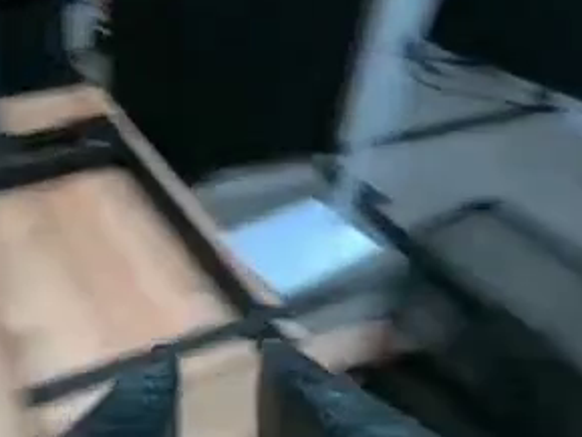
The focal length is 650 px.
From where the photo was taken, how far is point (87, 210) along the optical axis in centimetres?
63.0

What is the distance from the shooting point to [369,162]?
2.226 meters

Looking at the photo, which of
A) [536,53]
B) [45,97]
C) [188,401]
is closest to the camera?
[188,401]

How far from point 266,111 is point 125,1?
53.8cm

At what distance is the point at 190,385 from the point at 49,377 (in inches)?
4.24

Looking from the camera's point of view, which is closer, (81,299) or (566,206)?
(81,299)

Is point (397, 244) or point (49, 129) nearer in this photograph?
point (49, 129)

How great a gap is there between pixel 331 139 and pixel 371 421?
1.996m

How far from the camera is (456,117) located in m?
2.553

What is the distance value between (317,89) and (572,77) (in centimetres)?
122.6

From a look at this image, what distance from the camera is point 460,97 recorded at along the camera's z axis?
269.7 centimetres

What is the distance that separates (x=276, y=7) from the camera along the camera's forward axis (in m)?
1.667

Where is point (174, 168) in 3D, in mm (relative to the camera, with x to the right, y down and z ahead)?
(-332, -141, 1808)

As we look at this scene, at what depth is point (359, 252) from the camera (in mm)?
1819

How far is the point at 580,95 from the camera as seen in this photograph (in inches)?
105.43

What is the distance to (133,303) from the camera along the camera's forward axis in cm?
54.1

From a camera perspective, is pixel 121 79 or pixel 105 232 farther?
pixel 121 79

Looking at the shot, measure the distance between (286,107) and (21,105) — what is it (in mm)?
1172

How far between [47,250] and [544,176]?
200.9 centimetres

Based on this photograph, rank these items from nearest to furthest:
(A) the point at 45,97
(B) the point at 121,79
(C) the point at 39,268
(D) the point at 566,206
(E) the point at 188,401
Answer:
(E) the point at 188,401, (C) the point at 39,268, (A) the point at 45,97, (B) the point at 121,79, (D) the point at 566,206

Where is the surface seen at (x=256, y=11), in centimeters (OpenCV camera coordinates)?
(-9.3, -50.9, 164.3)

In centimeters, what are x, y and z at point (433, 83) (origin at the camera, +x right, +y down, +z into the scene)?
(53.9, -52.9, 277.1)

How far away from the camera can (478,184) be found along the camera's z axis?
86.55 inches
